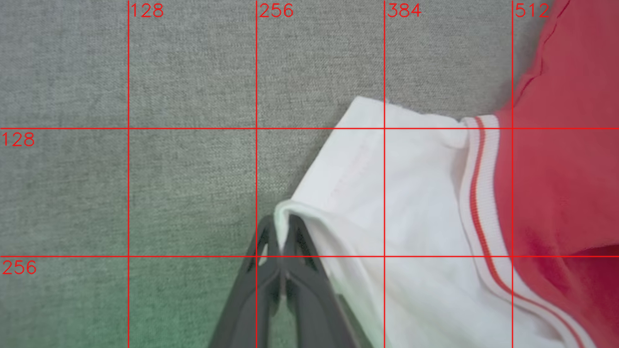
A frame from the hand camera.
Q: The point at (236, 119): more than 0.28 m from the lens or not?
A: no
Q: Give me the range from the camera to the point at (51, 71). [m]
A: 0.108 m
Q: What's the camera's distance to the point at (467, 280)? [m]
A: 0.121 m
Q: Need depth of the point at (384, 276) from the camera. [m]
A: 0.108 m
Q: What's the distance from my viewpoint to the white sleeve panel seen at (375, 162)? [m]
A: 0.121 m
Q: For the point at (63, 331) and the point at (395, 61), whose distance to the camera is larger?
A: the point at (395, 61)
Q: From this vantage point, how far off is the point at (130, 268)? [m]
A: 0.096 m
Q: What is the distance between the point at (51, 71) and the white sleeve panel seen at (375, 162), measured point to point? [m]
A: 0.130 m
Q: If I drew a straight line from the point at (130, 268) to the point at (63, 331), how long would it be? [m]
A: 0.027 m
